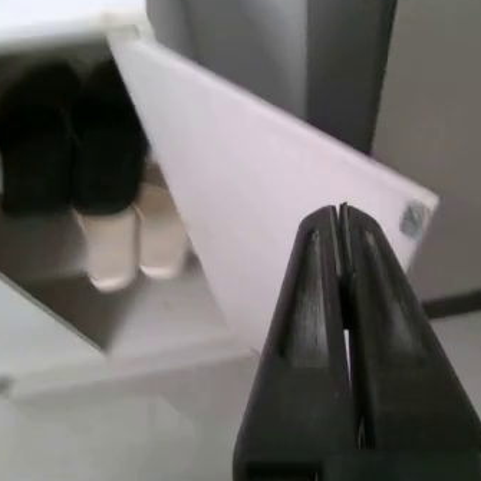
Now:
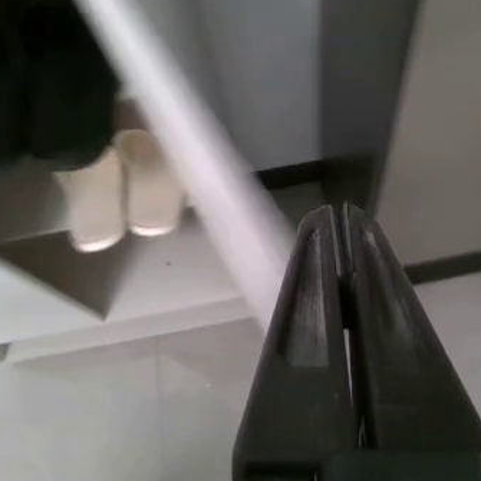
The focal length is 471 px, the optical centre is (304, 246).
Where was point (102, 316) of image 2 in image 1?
[105, 353]
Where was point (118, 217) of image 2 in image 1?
[130, 259]
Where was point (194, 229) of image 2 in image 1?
[192, 275]
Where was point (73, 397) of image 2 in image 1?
[71, 431]
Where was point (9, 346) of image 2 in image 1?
[14, 382]
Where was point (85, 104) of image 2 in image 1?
[119, 167]
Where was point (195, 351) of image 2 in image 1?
[188, 388]
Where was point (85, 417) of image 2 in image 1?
[81, 450]
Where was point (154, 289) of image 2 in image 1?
[154, 328]
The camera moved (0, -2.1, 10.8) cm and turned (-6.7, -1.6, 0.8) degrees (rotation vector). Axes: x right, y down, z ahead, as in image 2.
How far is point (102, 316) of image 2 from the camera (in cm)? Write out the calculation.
Match in image 1: (105, 353)
Lens distortion: small
Without the rotation = (105, 353) rotated by (6.7, 1.6, -0.8) degrees = (125, 298)
Disparity in x = 125 - 102 = 23 px
Pixels from centre = 125 - 304 = -179 px
Depth = (focal length * move right - pixels from centre * move ahead) / disparity = (471 * 0 - (-179) * 10.8) / 23 = (0 - (-1933.2)) / 23 = 1933.2 / 23 = 84.1 cm
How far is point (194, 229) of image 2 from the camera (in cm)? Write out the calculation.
Match in image 1: (192, 275)
Lens distortion: small
Without the rotation = (192, 275) rotated by (6.7, 1.6, -0.8) degrees = (206, 221)
Disparity in x = 206 - 194 = 12 px
Pixels from centre = 206 - 304 = -98 px
Depth = (focal length * move right - pixels from centre * move ahead) / disparity = (471 * 0 - (-98) * 10.8) / 12 = (0 - (-1058.4)) / 12 = 1058.4 / 12 = 88.2 cm
